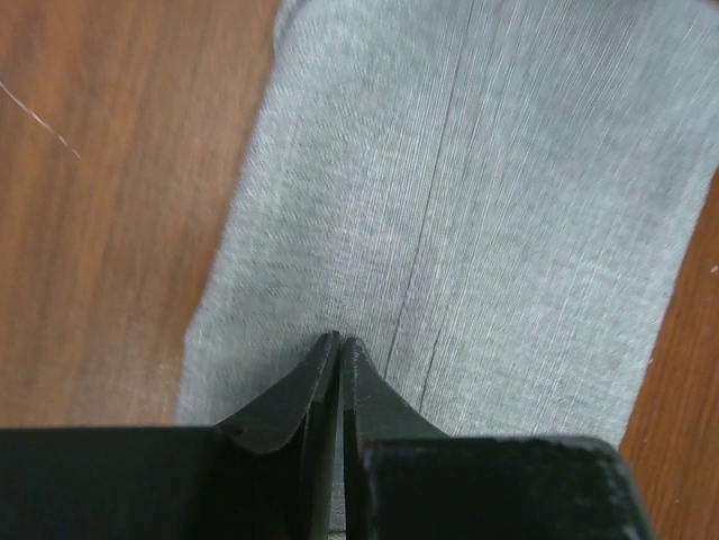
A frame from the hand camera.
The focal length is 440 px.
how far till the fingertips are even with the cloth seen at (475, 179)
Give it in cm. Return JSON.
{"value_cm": 4.7}
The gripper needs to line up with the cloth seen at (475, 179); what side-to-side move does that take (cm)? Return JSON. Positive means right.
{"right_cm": 4.7}
